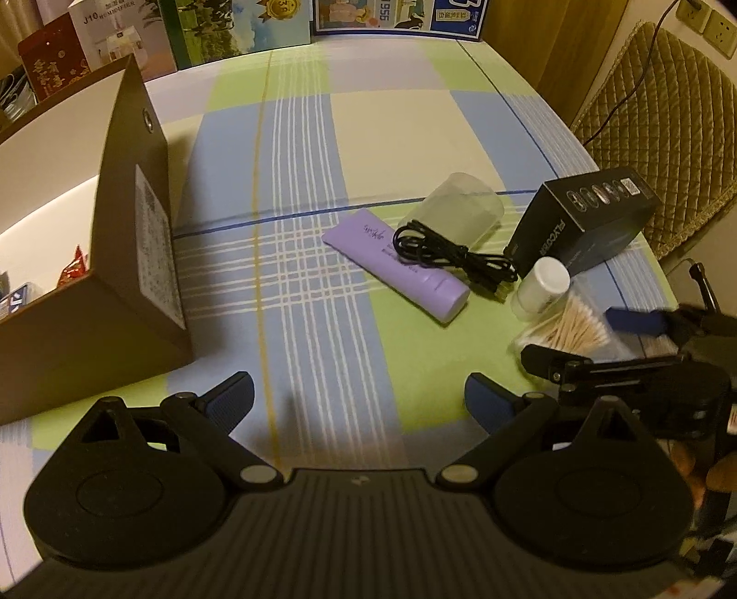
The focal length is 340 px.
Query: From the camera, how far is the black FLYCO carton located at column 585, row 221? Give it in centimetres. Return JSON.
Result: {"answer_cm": 17.2}
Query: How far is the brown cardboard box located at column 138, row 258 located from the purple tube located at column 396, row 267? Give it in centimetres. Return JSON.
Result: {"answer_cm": 15.4}
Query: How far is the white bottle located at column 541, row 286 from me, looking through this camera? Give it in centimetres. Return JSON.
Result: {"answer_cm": 18.9}
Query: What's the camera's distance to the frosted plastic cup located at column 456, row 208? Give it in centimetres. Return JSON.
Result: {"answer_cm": 25.2}
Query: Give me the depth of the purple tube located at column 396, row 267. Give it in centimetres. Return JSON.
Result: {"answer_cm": 21.8}
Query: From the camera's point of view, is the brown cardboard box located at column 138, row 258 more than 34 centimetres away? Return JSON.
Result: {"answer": false}
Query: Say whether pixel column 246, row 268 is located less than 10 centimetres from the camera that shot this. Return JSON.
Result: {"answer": false}
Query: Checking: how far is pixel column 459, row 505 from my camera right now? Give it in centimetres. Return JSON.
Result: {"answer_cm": 5.1}
